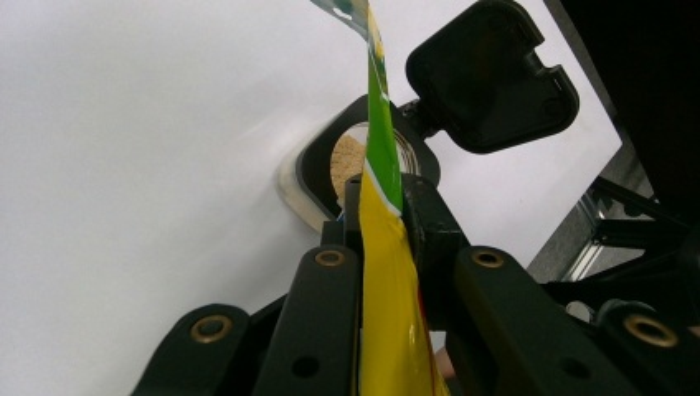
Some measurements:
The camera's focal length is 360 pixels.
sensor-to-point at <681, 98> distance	1035mm.
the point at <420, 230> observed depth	84mm.
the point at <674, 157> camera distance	1164mm.
